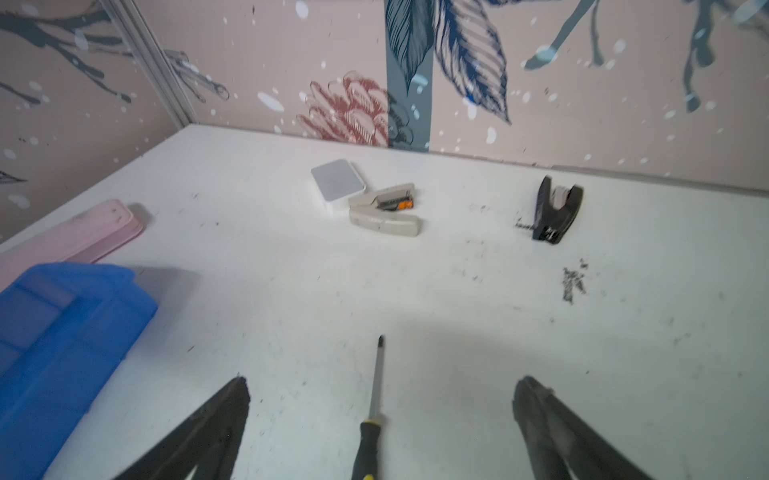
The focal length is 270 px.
(1) Q: how far are the fingertips from the beige stapler, in mm? No need to be exact.
Solution: 304
(2) What would it take, sideways and vertically, for the arm to point at the screwdriver, in mm? No need to be exact. Use signs: + is right and down.
Solution: [-11, 152]
(3) gripper has to go left to reach the black clip at pixel (554, 219)? (yes/no)
Solution: no
(4) Tell me whether the jaws would still fall short of the screwdriver once pushed 32 mm along their axis. (yes/no)
Solution: yes
(5) Compute the distance along the gripper's forward axis from the finger tips to the black clip at pixel (554, 219). Answer in mm. No need to be exact.
Solution: 250
